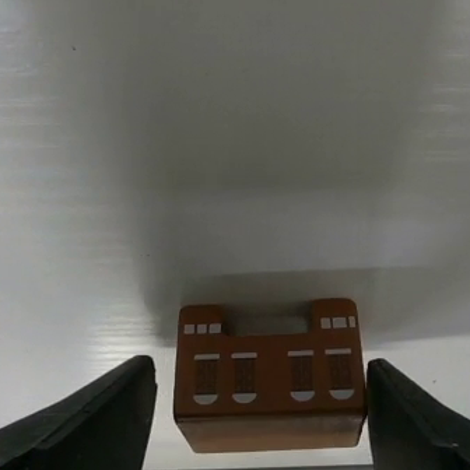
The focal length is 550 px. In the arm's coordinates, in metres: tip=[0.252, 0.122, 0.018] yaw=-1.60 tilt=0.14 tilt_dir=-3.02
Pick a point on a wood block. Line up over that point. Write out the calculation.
Wood block: at (267, 378)
Where the gripper would land: (258, 368)
Offset right in the picture ~ 0.003 m
Offset up in the picture ~ 0.020 m
Picture right, in the arm's axes = (cos(yaw), sin(yaw)) = (cos(-1.60), sin(-1.60)) = (-0.029, -1.000)
Picture up, in the arm's axes = (-sin(yaw), cos(yaw)) = (1.000, -0.029)
Move = offset right * picture right + offset up * picture up = 0.003 * (-0.029, -1.000) + 0.020 * (1.000, -0.029) = (0.020, -0.004) m
New position = tip + move = (0.252, 0.122) + (0.020, -0.004) = (0.272, 0.118) m
Distance to move = sqrt(0.020**2 + (-0.004)**2) = 0.02040 m
Lined up before the move (within 0.02 m)? 0.02040 >= 0.02, so no
